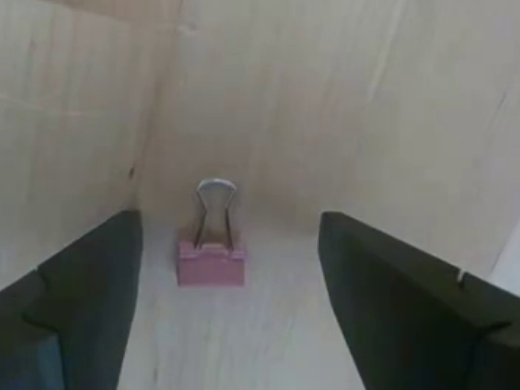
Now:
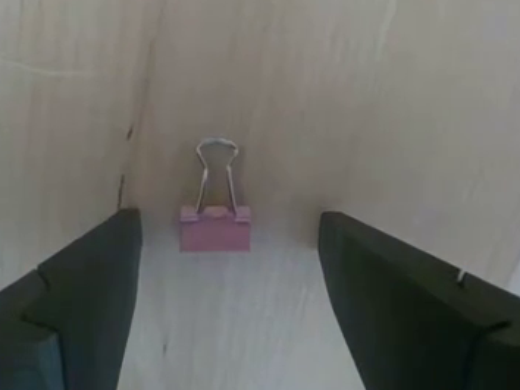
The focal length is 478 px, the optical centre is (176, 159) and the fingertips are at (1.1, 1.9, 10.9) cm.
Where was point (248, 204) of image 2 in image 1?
[244, 241]
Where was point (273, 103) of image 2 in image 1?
[272, 146]
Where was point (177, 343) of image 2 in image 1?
[166, 371]
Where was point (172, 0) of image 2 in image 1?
[180, 47]
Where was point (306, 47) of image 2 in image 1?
[304, 95]
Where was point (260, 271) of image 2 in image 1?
[251, 304]
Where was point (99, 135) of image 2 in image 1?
[101, 172]
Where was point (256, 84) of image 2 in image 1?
[256, 128]
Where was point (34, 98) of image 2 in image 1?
[38, 135]
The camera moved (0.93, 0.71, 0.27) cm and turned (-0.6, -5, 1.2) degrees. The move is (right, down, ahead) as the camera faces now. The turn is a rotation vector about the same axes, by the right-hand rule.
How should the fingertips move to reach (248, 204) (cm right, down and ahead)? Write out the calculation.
Same point in image 1: (244, 241)
Lens distortion: small
With the camera's turn undone = (244, 241) rotated by (0.6, 5, -1.2) degrees = (289, 235)
Shift in x = 289 − 248 = 41 px
Pixels from centre = 289 − 176 = 113 px
Depth = (focal length × move right − pixels from centre × move ahead) ÷ shift = (478 × 0.93 − 113 × 0.27) ÷ 41 = (444.54 − 30.51) ÷ 41 = 414.03 ÷ 41 = 10.1 cm
Right of the camera = (x − centre x) × depth ÷ focal length = (248 − 176) × 10.1 ÷ 478 = 1.5 cm
Down from the camera = (y − centre y) × depth ÷ focal length = (204 − 159) × 10.1 ÷ 478 = 1.0 cm
From the fingertips = (right, down, depth) − fingertips = (1.5, 1.0, 10.1) − (1.1, 1.9, 10.9) = (0.4, -0.9, -0.8) cm
If I closed now, would that point be between the fingertips? maybe
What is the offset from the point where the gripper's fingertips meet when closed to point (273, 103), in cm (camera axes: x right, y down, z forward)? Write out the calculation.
Same point in image 1: (272, 146)
Lens distortion: small
With the camera's turn undone = (272, 146) rotated by (0.6, 5, -1.2) degrees = (316, 138)
Shift in x = 316 − 273 = 43 px
Pixels from centre = 316 − 176 = 140 px
Depth = (focal length × move right − pixels from centre × move ahead) ÷ shift = (478 × 0.93 − 140 × 0.27) ÷ 43 = (444.54 − 37.8) ÷ 43 = 406.74 ÷ 43 = 9.5 cm
Right of the camera = (x − centre x) × depth ÷ focal length = (273 − 176) × 9.5 ÷ 478 = 1.9 cm
Down from the camera = (y − centre y) × depth ÷ focal length = (103 − 159) × 9.5 ÷ 478 = -1.1 cm
From the fingertips = (right, down, depth) − fingertips = (1.9, -1.1, 9.5) − (1.1, 1.9, 10.9) = (0.8, -3.0, -1.4) cm
If I closed now, would that point be between the fingertips? no
